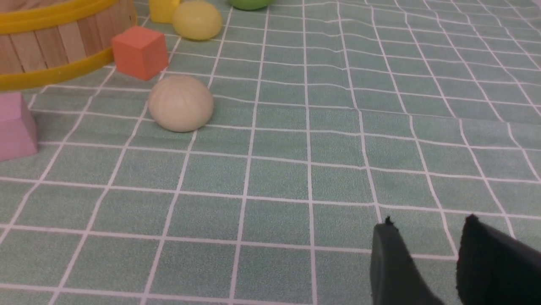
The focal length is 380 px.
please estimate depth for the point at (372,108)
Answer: About 345 millimetres.
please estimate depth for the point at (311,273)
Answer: About 225 millimetres.
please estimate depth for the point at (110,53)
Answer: About 387 millimetres.
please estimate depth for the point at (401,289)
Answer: About 82 millimetres.
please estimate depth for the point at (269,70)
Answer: About 406 millimetres.
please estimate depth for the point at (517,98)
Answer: About 342 millimetres.
